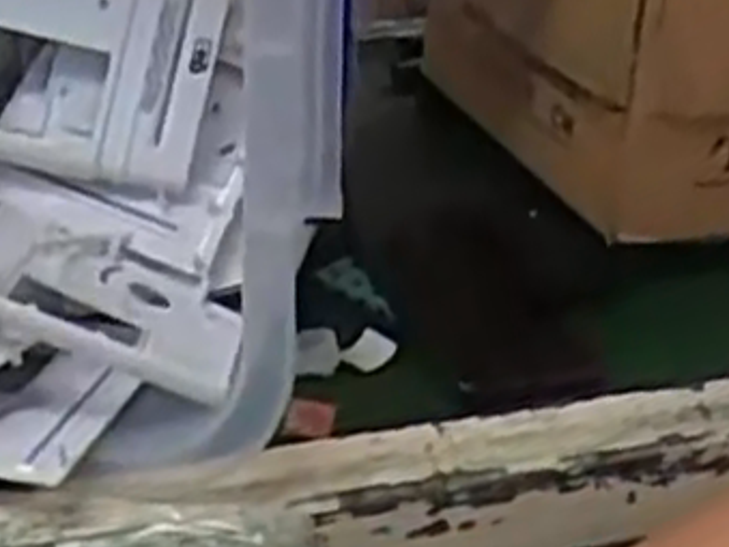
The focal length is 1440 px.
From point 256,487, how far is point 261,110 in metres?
0.16

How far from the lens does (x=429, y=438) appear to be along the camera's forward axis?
62.1 cm

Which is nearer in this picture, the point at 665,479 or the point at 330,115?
the point at 330,115

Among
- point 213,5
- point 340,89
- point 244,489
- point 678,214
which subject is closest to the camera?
point 340,89

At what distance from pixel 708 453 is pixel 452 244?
8.53 inches

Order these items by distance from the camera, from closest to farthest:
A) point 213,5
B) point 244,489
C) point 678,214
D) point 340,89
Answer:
point 340,89
point 244,489
point 213,5
point 678,214

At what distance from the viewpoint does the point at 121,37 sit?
0.66m

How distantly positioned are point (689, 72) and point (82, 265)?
12.10 inches

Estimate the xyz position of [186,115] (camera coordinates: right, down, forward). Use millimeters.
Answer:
(-84, -74, 672)

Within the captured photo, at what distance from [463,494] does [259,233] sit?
14.8 cm

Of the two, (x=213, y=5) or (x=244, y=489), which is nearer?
(x=244, y=489)

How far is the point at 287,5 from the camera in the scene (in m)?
0.49

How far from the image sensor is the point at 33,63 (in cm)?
66.6

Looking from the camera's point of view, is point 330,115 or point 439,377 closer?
point 330,115

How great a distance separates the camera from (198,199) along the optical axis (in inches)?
26.83

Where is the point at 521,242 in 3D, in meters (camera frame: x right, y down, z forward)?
(0.087, -0.018, 0.803)

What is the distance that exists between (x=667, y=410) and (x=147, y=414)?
0.749ft

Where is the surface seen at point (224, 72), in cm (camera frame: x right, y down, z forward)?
(-6.6, -9.5, 67.9)

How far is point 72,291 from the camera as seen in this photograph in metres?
0.64

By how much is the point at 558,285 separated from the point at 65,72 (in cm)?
28.7

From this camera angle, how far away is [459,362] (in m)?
0.72

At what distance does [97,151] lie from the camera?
26.39 inches

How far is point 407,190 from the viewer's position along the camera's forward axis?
0.83m
